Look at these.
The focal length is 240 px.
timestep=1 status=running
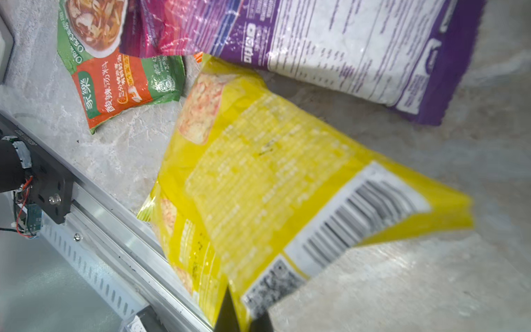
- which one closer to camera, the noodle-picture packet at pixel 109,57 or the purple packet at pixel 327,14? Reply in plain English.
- The purple packet is in front.
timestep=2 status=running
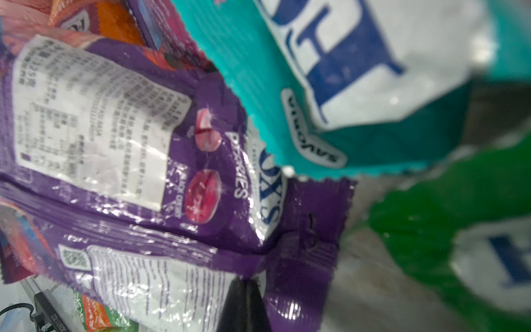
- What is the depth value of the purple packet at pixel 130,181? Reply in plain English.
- Roughly 2.9 in.
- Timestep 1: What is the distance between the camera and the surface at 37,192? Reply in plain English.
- Looks like 11.1 in.
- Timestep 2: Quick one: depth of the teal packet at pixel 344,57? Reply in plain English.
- It's roughly 1.6 in from the lens.
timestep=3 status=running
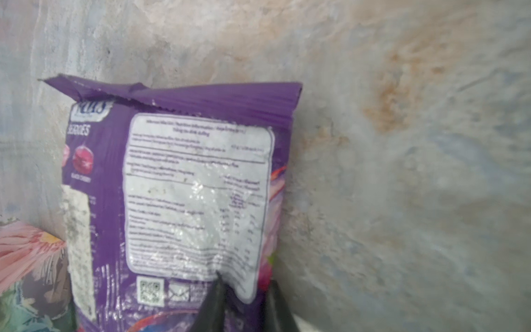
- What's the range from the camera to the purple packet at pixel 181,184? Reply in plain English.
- I'd say 3.3 in.
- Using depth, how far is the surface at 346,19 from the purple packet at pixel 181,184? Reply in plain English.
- Roughly 3.0 in.
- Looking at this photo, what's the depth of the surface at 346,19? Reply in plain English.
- Looks like 3.0 in.
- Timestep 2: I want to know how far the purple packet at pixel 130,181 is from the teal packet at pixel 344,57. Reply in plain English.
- Just about 2.7 in.
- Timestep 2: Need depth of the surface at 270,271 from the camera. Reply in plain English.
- It's 3.5 in away.
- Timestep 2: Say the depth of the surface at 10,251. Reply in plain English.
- 3.9 in or so.
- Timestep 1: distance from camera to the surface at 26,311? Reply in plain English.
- That's 14.7 in.
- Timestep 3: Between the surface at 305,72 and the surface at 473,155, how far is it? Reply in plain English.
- Roughly 2.1 in.
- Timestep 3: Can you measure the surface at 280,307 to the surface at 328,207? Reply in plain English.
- I'd say 1.4 in.
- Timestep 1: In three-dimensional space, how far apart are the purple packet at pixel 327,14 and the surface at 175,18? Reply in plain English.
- 3.1 in
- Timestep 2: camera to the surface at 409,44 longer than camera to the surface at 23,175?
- no
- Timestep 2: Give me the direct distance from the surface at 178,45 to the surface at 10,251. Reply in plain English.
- Close to 4.6 in.
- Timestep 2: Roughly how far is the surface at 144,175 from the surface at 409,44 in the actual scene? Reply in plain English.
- That's roughly 2.8 in.
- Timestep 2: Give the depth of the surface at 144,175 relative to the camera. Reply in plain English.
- The surface at 144,175 sits about 2.8 in away.
